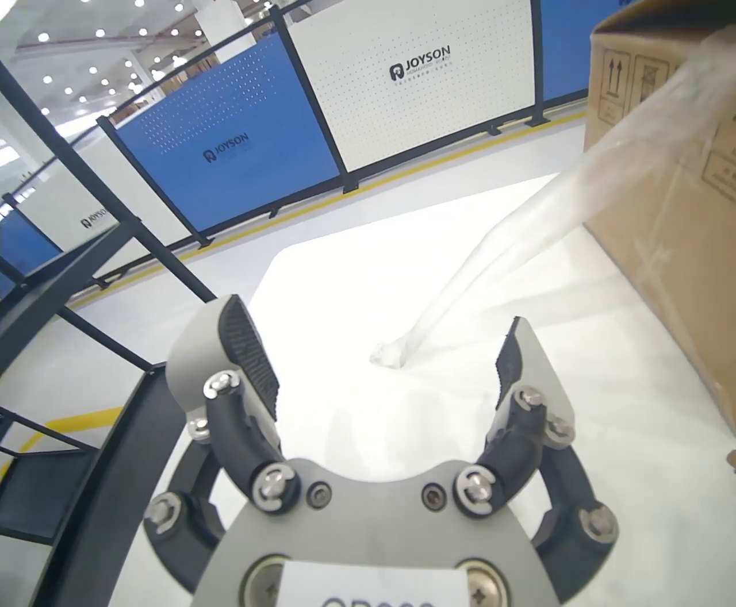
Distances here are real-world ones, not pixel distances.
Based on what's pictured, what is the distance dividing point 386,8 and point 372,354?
220.7 cm

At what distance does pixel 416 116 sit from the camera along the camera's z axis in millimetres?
1932

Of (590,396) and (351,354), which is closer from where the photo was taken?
(590,396)

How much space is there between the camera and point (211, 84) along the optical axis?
163.9 cm

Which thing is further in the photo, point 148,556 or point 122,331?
point 122,331

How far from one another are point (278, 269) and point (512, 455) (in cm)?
42.3

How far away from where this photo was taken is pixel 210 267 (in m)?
2.018

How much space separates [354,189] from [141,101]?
1.559 metres

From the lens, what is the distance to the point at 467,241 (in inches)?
12.71

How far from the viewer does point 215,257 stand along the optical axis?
2.123 meters

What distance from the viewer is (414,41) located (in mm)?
1634

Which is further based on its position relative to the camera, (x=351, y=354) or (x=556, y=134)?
(x=556, y=134)

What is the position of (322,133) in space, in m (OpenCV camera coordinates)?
(-0.370, -1.216, 1.916)

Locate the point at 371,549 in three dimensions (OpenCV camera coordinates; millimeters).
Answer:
(-1, 47, 51)

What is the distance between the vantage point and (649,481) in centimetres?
13.4

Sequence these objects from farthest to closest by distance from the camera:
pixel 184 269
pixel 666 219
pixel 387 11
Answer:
pixel 387 11 → pixel 184 269 → pixel 666 219

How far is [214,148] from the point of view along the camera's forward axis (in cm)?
186.5

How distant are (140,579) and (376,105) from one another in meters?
2.320

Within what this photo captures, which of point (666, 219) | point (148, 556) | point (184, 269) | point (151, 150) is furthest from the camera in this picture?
point (151, 150)

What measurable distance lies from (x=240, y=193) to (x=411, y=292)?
7.423 feet

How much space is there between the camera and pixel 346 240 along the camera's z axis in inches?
16.52

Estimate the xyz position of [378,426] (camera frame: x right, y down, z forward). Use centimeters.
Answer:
(0.3, 9.6, 21.3)

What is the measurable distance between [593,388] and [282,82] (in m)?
2.248
